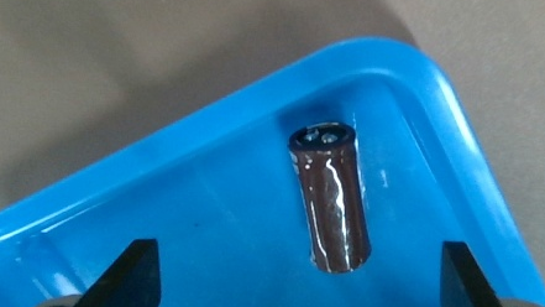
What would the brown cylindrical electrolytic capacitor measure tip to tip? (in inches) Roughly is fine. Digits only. 3
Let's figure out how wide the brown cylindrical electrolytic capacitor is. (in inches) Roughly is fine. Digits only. 1
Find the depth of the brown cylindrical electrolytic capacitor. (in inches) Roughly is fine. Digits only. 8
